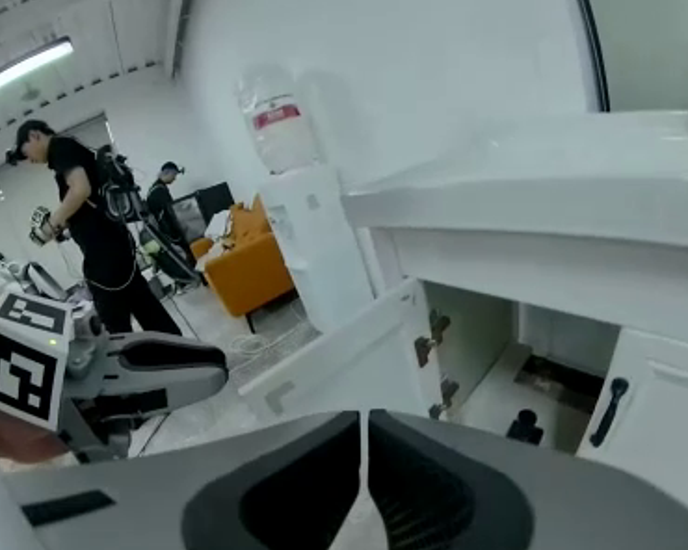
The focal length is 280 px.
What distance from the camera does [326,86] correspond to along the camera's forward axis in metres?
1.06

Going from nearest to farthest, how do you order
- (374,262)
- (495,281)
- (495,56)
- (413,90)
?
1. (495,281)
2. (495,56)
3. (413,90)
4. (374,262)

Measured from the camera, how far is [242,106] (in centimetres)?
110.5

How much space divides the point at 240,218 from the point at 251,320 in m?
1.07

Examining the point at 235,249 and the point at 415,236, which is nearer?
the point at 415,236

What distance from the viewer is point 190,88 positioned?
2.81 metres

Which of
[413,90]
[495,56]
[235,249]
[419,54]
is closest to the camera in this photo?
[495,56]

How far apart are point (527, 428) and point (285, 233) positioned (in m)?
1.19

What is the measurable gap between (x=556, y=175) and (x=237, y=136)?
103.15 inches

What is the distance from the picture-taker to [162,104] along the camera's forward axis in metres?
3.03

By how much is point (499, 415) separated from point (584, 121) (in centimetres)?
70.2

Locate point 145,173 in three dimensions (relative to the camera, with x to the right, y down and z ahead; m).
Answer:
(-2.574, -1.303, 3.143)

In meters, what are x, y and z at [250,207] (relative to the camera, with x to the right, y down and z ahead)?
(-1.013, -0.728, 2.918)

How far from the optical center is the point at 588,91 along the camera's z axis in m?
0.42

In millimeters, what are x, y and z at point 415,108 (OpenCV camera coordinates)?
(221, -526, 793)

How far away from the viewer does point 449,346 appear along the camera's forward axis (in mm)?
527

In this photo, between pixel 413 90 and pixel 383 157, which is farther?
pixel 383 157

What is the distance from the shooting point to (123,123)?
9.291ft

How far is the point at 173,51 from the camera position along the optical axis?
8.244 feet

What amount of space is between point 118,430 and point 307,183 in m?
1.13

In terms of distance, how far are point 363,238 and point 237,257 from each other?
2.713 feet

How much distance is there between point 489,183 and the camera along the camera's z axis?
0.719 feet

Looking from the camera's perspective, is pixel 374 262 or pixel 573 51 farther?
pixel 374 262
